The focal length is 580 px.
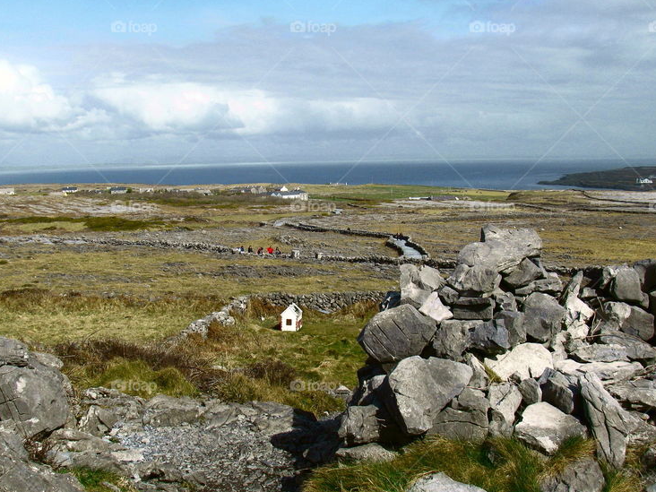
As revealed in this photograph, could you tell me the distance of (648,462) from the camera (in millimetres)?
8940

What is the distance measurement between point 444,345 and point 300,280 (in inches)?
1078

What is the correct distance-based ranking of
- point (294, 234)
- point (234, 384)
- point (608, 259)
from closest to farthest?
point (234, 384) → point (608, 259) → point (294, 234)

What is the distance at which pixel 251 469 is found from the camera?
1132 centimetres

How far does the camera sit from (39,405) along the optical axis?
11.1 m

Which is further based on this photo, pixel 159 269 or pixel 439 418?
pixel 159 269

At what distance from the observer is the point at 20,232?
216 feet

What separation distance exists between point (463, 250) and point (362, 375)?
3.48m

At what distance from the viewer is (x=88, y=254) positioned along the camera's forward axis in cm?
5023

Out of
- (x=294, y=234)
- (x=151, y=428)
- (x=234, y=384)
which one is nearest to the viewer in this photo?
(x=151, y=428)

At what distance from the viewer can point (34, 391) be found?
11169 millimetres

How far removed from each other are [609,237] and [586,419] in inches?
2640

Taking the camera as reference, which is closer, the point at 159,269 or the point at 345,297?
the point at 345,297

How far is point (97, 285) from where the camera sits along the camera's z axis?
111ft

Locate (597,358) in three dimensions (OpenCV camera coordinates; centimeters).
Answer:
(520, 220, 1152)

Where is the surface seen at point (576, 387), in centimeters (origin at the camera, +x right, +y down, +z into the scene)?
(408, 234, 976)

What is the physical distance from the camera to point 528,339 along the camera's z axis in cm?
1192

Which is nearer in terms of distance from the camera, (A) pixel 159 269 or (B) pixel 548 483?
(B) pixel 548 483

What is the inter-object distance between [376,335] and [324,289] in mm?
23376

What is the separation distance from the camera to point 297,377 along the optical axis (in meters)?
17.4

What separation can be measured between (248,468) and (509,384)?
5.24 meters

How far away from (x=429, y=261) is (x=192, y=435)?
119 ft

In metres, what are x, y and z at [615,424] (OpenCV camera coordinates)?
(4.43, 2.77, 9.18)
